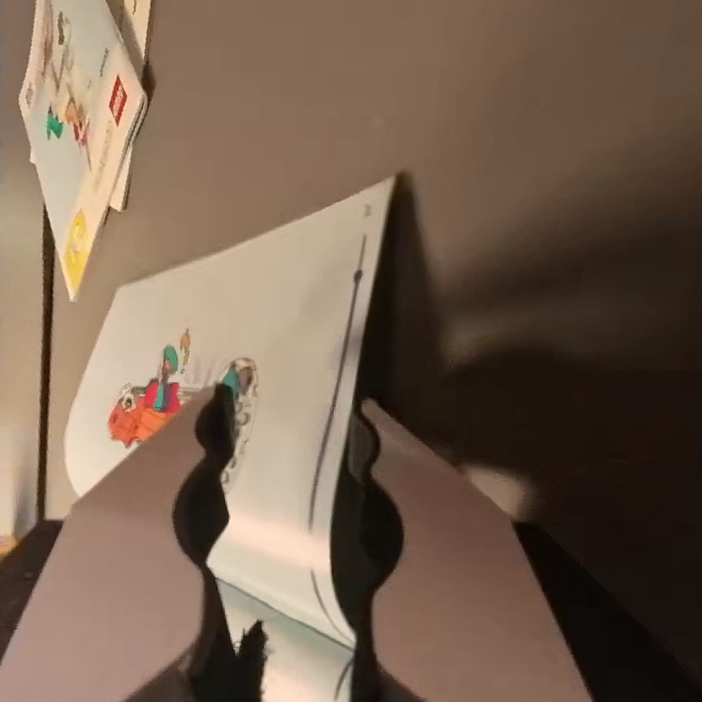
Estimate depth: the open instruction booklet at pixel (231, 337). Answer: It's 0.183 meters away.
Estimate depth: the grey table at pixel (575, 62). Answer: It's 0.124 meters away.
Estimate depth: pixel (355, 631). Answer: It's 0.138 meters away.
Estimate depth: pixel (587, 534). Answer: It's 0.110 meters away.
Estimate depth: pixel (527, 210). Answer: It's 0.128 meters away.
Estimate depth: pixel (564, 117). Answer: It's 0.125 meters away.
